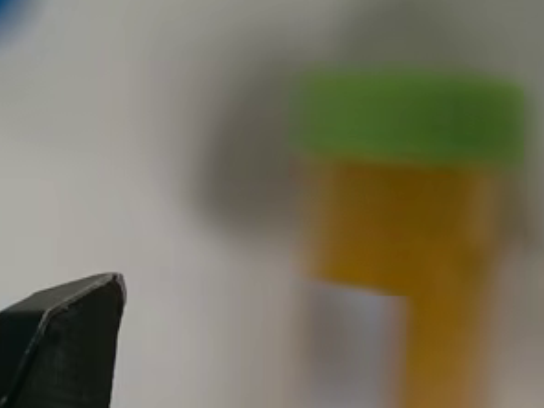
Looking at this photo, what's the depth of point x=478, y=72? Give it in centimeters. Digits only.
11.2

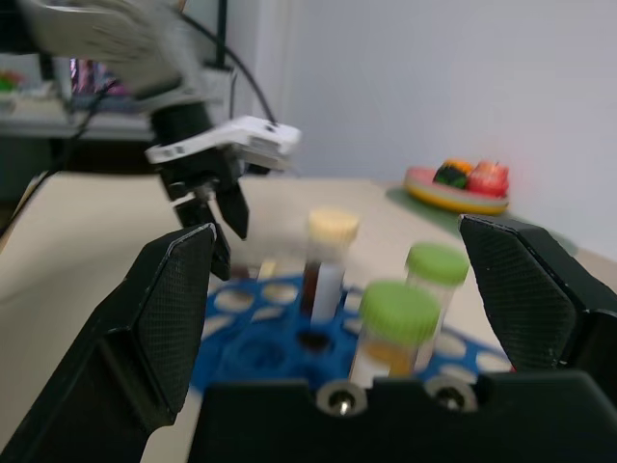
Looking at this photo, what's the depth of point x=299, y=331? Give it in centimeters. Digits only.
25.1

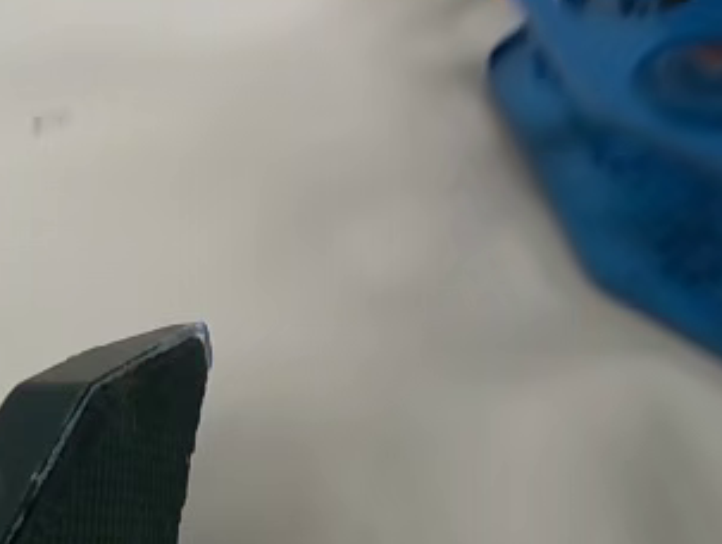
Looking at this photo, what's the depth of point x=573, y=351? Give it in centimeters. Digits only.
16.8

